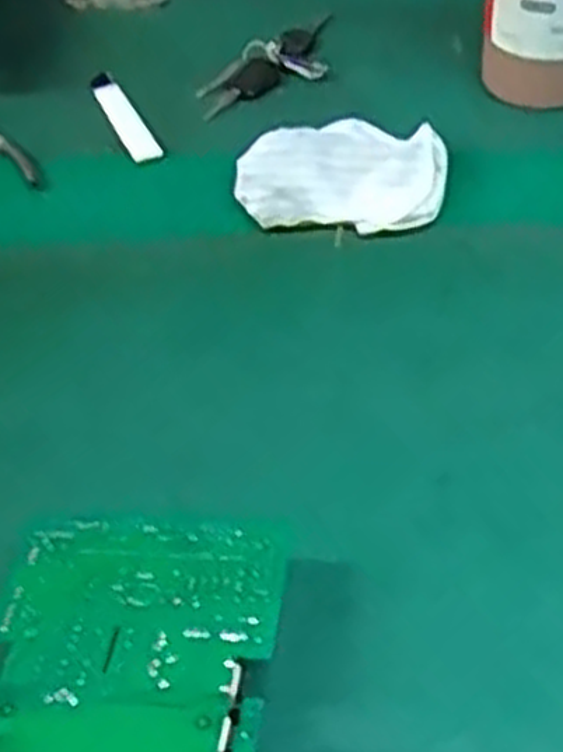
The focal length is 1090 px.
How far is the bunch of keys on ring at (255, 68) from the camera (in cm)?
82.9
